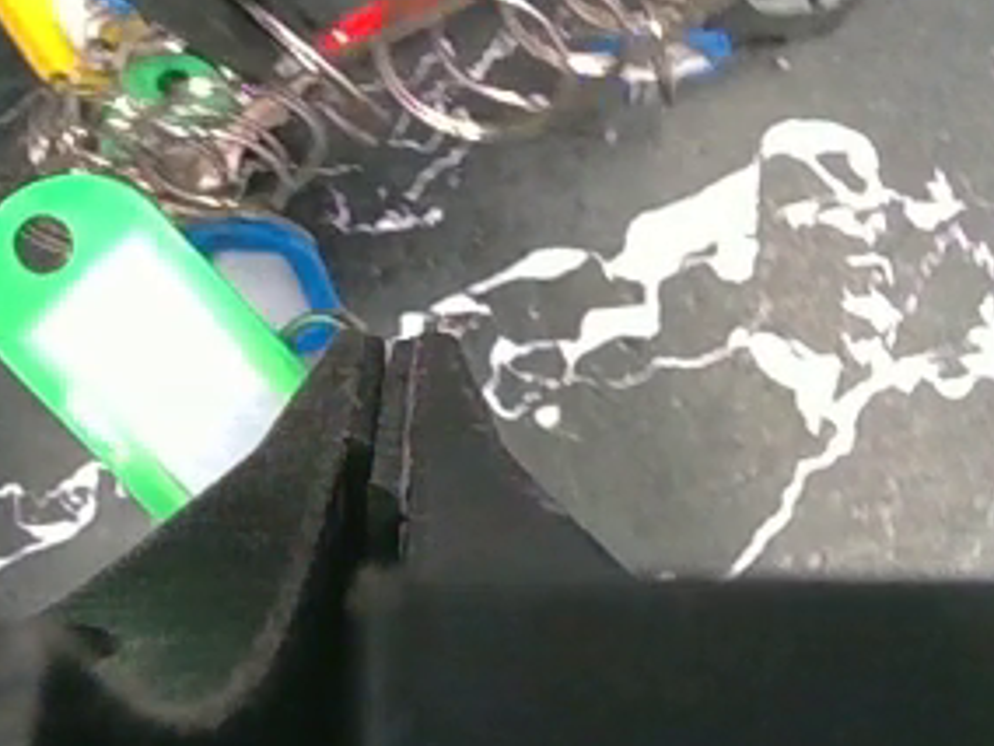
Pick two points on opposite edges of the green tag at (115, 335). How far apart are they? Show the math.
Actual size ≈ 2.1 cm
Opposite edges: (47, 401), (199, 257)
Size in pixels = sqrt((199 - 47)^2 + (401 - 257)^2) = 209 px
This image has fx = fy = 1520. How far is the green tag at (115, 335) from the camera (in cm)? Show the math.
Depth = focal length * actual size / size in pixels = 1520 * 2.1 / 209 = 15.3 cm
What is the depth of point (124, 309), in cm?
15.4
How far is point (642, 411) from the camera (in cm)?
26.8
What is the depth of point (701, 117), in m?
0.273
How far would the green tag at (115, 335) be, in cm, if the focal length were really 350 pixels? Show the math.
Depth = focal length * actual size / size in pixels = 350 * 2.1 / 209 = 3.5 cm
